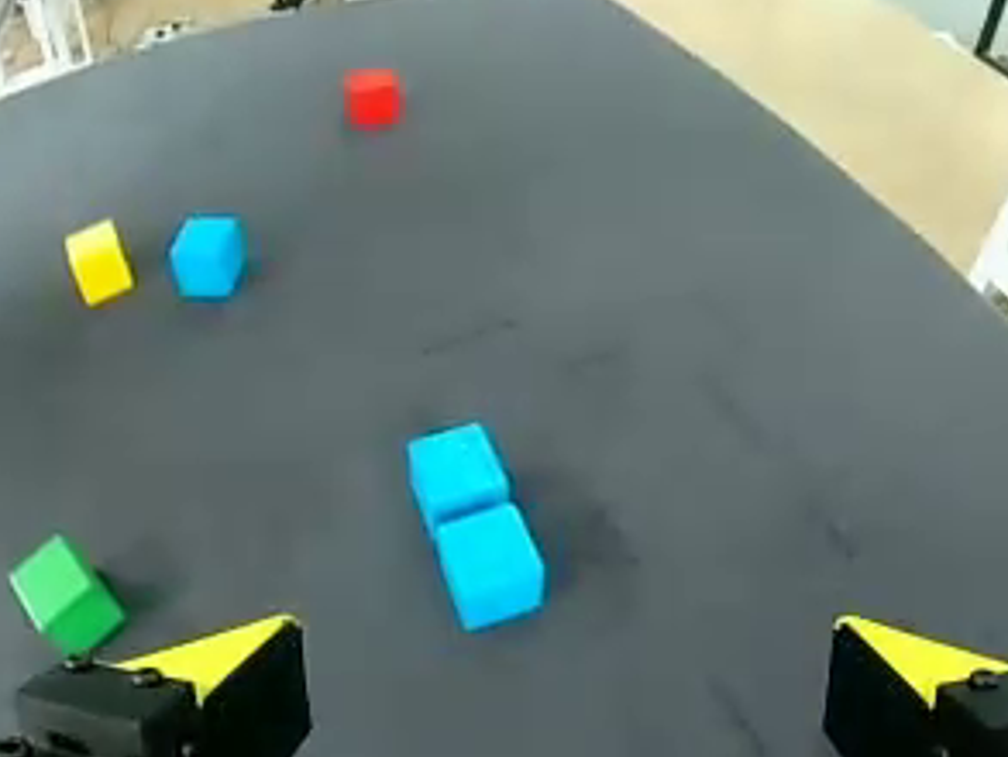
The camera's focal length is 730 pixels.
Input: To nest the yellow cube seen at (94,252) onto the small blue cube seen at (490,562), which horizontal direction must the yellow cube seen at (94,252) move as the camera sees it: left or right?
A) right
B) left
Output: A
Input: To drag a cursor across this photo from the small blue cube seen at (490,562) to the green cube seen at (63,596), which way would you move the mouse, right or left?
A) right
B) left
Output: B
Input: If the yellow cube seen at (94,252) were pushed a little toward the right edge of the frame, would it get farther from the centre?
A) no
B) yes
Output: A
